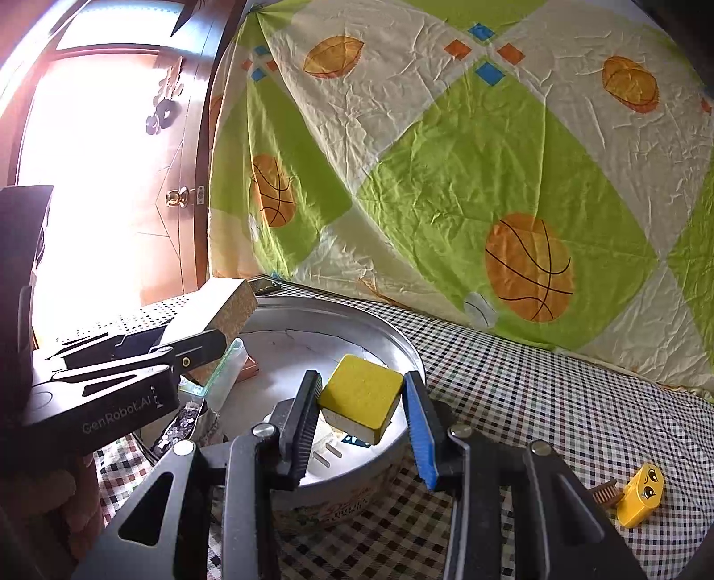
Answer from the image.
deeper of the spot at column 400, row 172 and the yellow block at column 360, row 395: The spot at column 400, row 172.
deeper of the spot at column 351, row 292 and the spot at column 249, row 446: The spot at column 351, row 292.
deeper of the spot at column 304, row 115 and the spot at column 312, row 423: The spot at column 304, row 115.
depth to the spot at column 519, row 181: 31 cm.
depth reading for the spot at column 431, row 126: 34 cm.
